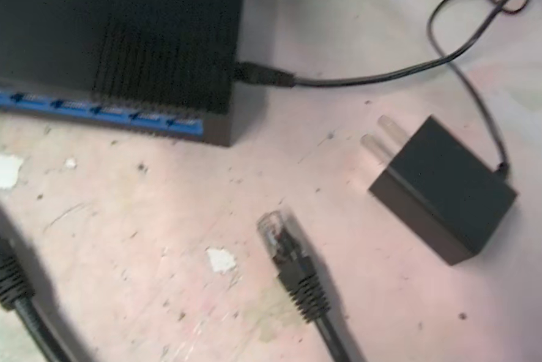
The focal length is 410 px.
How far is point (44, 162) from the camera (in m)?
0.173
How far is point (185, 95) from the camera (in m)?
0.160
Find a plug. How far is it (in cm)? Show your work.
Position in the image: (448, 197)
Edges: (400, 218), (464, 147)
Size in pixels = sqrt((464 - 400)^2 + (218 - 147)^2) = 96 px
Actual size ≈ 3.9 cm
Distance = focal length * actual size / size in pixels = 410 * 3.9 / 96 = 16.7 cm
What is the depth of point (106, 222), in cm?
16.9
